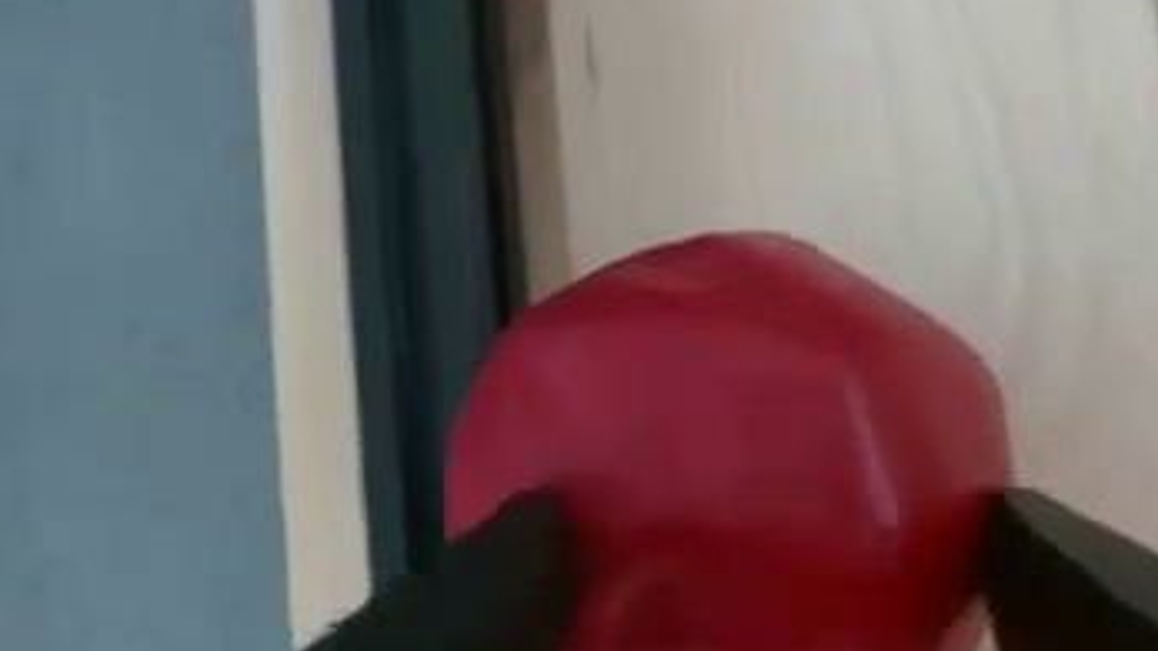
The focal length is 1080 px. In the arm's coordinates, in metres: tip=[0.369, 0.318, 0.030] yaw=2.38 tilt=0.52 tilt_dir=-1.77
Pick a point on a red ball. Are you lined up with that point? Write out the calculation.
Red ball: at (725, 522)
Spot straight below the gripper: (790, 518)
Error right in the picture ≈ -0.001 m
Error up in the picture ≈ 0.001 m
Picture right, in the arm's axes = (cos(yaw), sin(yaw)) = (cos(2.38), sin(2.38)) = (-0.724, 0.690)
Picture up, in the arm's axes = (-sin(yaw), cos(yaw)) = (-0.690, -0.724)
Move = error right × picture right + error up × picture up = -0.001 × (-0.724, 0.690) + 0.001 × (-0.690, -0.724) = (0.000, -0.001) m
New position = tip + move = (0.369, 0.318) + (0.000, -0.001) = (0.369, 0.317) m
Distance to move = √(0.000² + (-0.001)²) = 0.001 m
Lined up (within 0.02 m)? 0.001 < 0.02, so yes
